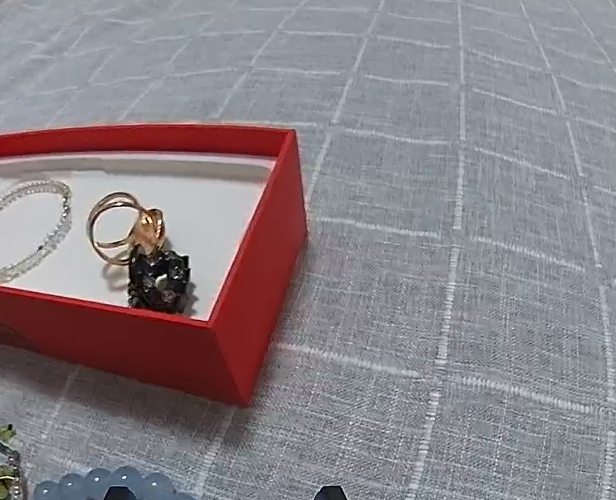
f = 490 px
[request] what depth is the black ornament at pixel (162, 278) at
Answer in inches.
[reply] 6.4 in
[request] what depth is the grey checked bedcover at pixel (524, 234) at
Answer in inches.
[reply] 8.9 in
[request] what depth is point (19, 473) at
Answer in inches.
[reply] 6.2 in
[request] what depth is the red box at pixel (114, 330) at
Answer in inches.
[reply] 6.0 in
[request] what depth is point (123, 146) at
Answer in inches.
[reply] 8.5 in
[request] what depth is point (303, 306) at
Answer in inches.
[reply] 8.1 in
